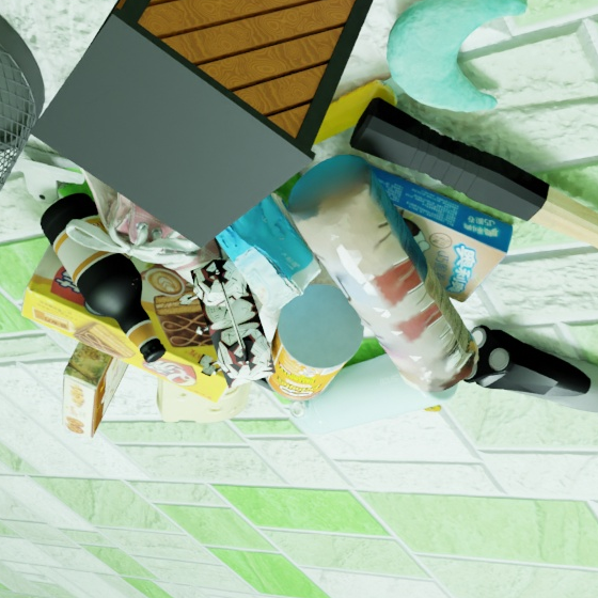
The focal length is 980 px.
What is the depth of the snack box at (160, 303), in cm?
102.4
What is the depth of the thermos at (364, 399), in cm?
104.8
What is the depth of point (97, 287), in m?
0.927
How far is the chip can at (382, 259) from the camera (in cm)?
80.6
